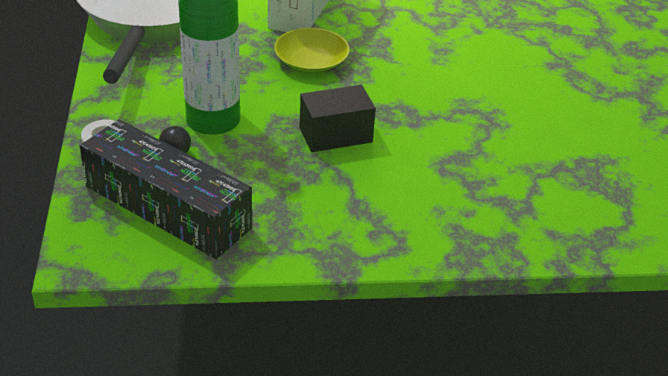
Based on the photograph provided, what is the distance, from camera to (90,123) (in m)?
1.325

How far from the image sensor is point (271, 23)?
1555mm

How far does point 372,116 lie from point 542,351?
780mm

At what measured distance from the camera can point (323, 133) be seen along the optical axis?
1315 mm

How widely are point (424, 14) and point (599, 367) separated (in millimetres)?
758

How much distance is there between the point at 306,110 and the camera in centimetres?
131.8

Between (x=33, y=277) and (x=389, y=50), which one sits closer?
(x=389, y=50)

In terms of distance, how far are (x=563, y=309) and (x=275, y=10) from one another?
0.876 metres

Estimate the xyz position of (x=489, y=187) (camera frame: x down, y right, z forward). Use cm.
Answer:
(0.0, 20.4, 129.0)

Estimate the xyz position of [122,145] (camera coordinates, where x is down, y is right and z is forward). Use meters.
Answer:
(-0.052, -0.260, 1.213)

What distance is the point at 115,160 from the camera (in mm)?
1191

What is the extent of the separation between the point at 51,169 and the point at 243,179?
108.3 cm

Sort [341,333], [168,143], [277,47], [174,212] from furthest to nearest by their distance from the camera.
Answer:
[341,333] > [277,47] > [168,143] > [174,212]

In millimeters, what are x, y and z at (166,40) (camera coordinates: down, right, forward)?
(-227, -258, 1519)

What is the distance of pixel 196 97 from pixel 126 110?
12.9cm

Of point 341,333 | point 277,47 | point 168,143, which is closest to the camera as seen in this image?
point 168,143

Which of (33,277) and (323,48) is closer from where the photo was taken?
(323,48)

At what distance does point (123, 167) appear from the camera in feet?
3.877

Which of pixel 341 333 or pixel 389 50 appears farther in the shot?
pixel 341 333

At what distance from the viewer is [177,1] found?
1607mm

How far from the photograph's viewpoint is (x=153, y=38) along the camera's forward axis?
150.5cm

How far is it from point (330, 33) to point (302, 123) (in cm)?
23.0

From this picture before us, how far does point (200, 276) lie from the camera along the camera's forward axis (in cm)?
114.5
